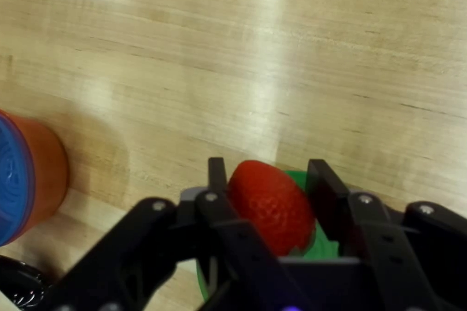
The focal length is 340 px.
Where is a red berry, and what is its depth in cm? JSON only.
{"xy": [272, 208], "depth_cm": 14.5}
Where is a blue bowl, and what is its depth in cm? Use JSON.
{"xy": [5, 173], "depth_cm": 31.6}
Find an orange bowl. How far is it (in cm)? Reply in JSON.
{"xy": [50, 167], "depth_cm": 28.1}
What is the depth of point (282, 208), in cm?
14.6
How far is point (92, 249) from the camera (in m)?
0.10
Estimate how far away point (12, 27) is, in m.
0.33
